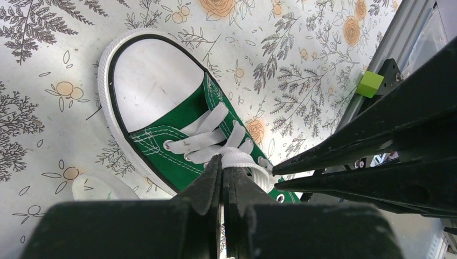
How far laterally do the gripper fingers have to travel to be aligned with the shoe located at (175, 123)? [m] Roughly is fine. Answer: 0.04 m to the left
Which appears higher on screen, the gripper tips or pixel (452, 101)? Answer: pixel (452, 101)
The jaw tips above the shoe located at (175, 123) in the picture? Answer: no
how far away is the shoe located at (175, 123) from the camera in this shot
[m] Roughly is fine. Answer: 0.16 m
